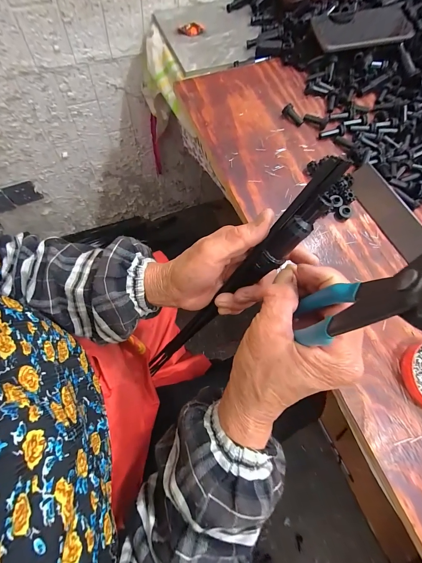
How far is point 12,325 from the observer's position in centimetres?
20.2

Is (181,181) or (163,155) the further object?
(181,181)

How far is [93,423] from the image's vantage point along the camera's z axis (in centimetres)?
26.1

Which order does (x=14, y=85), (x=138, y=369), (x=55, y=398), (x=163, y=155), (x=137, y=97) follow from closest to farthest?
(x=55, y=398) < (x=138, y=369) < (x=14, y=85) < (x=137, y=97) < (x=163, y=155)

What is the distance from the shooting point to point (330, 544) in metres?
0.91

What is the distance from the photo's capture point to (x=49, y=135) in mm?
668

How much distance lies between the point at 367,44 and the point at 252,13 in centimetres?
26.0

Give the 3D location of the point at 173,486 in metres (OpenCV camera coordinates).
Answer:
(-0.030, 0.155, 0.203)

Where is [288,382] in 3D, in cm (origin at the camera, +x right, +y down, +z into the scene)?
(4.8, 6.4, 17.6)

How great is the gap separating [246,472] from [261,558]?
1.02 m

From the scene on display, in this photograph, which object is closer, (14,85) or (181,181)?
(14,85)

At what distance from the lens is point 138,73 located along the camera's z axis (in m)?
0.62

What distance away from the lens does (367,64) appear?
46.1 cm

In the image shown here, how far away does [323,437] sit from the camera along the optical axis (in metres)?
1.01

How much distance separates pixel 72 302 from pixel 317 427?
3.421 ft

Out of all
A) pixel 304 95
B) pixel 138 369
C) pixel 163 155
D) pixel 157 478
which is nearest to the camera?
pixel 157 478

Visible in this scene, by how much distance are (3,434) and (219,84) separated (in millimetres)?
562

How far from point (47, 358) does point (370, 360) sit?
339 mm

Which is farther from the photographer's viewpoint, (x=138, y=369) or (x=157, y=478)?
(x=138, y=369)

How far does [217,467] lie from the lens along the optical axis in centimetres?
19.6

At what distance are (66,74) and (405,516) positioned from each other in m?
0.91

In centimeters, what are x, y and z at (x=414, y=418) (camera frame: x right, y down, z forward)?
(21.7, 14.7, 30.6)

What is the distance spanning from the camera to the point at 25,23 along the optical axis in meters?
0.46
